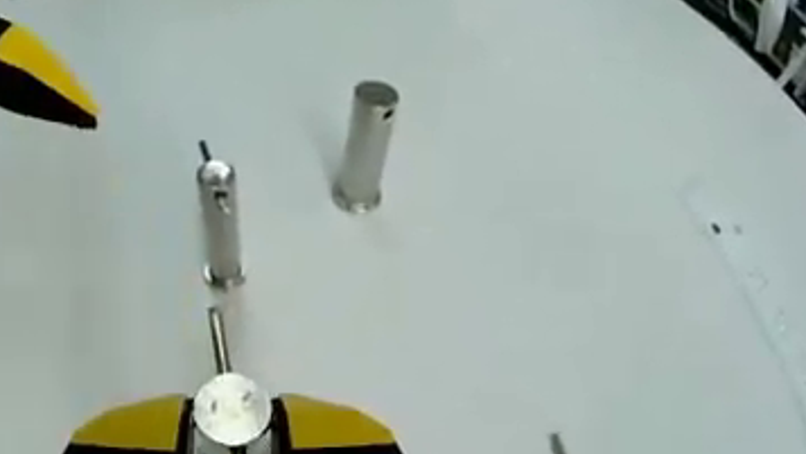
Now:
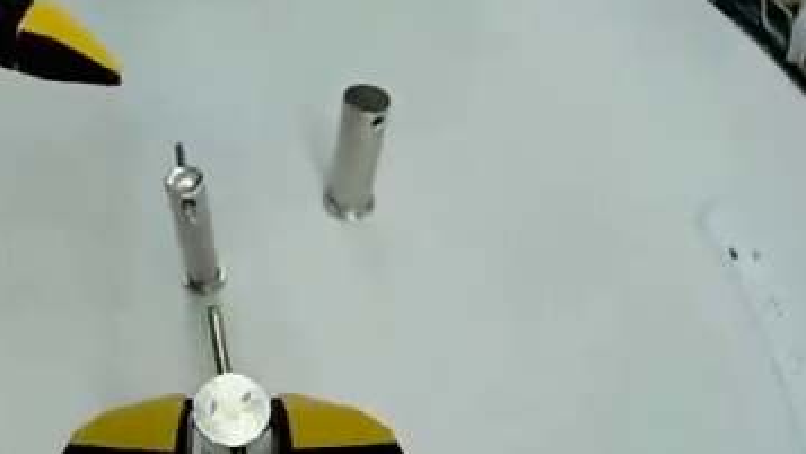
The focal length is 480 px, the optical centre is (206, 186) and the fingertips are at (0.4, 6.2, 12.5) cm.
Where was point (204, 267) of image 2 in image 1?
[226, 263]
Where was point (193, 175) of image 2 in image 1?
[223, 167]
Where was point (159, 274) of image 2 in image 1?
[161, 278]
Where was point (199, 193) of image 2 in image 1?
[230, 185]
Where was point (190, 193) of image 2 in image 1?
[221, 185]
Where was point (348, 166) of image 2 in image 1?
[358, 160]
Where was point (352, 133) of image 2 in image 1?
[363, 127]
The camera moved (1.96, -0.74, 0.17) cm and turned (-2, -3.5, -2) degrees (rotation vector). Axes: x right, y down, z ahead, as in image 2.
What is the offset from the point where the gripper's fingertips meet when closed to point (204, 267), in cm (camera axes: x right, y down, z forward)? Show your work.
Same point in image 1: (226, 263)
Lens distortion: small
With the camera's turn undone = (226, 263) rotated by (2, 3.5, 2) degrees = (253, 247)
Disparity in x = 253 - 204 = 49 px
Pixels from centre = 253 - 206 = 47 px
Depth = (focal length * move right - pixels from centre * move ahead) / disparity = (480 * 1.96 - 47 * 0.17) / 49 = (940.8 - 7.99) / 49 = 932.81 / 49 = 19.0 cm
Right of the camera = (x - centre x) * depth / focal length = (204 - 206) * 19.0 / 480 = -0.1 cm
Down from the camera = (y - centre y) * depth / focal length = (267 - 186) * 19.0 / 480 = 3.2 cm
Offset = (right, down, depth) - fingertips = (-0.1, 3.2, 19.0) - (0.4, 6.2, 12.5) = (-0.5, -3.0, 6.5) cm
If I closed now, would that point be between the fingertips? no
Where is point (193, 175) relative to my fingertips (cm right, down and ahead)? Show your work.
Same point in image 1: (223, 167)
Lens distortion: small
With the camera's turn undone = (223, 167) rotated by (2, 3.5, 2) degrees = (253, 151)
Disparity in x = 253 - 193 = 60 px
Pixels from centre = 253 - 206 = 47 px
Depth = (focal length * move right - pixels from centre * move ahead) / disparity = (480 * 1.96 - 47 * 0.17) / 60 = (940.8 - 7.99) / 60 = 932.81 / 60 = 15.5 cm
Right of the camera = (x - centre x) * depth / focal length = (193 - 206) * 15.5 / 480 = -0.4 cm
Down from the camera = (y - centre y) * depth / focal length = (175 - 186) * 15.5 / 480 = -0.4 cm
Offset = (right, down, depth) - fingertips = (-0.4, -0.4, 15.5) - (0.4, 6.2, 12.5) = (-0.8, -6.6, 3.0) cm
If I closed now, would that point be between the fingertips? no
